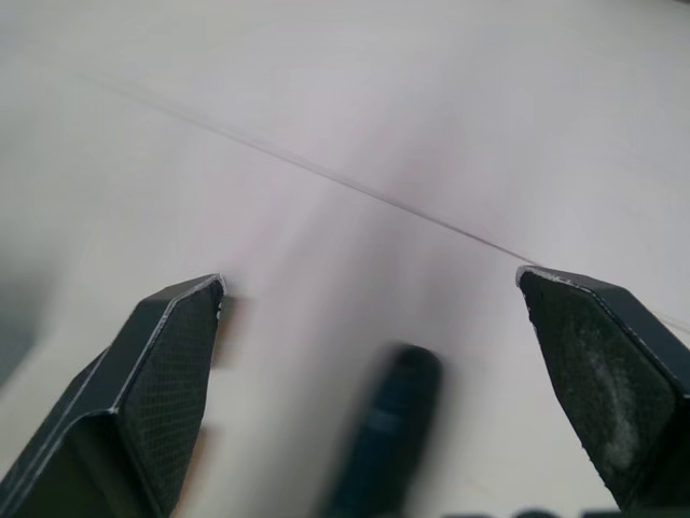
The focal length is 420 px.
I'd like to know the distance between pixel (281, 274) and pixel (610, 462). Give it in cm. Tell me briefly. Approximately 20.5 cm.
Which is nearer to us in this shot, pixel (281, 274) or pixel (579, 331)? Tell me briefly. Pixel (579, 331) is nearer the lens.
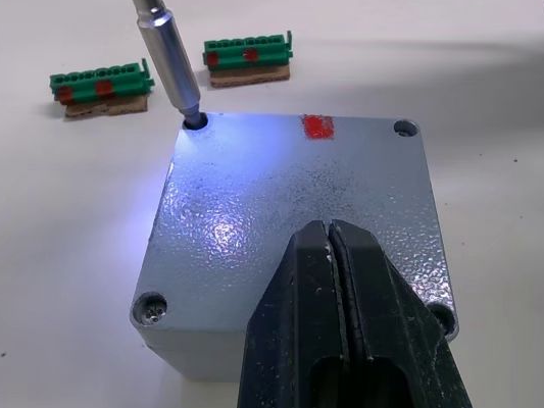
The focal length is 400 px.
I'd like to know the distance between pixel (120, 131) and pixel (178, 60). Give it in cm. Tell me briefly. Approximately 8.9 cm.
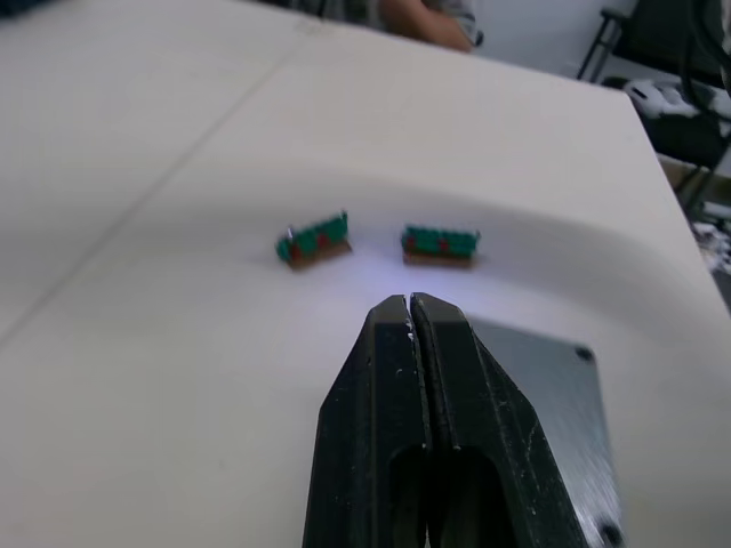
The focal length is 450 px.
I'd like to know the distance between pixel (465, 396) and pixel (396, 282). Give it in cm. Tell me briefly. Approximately 19.2 cm.
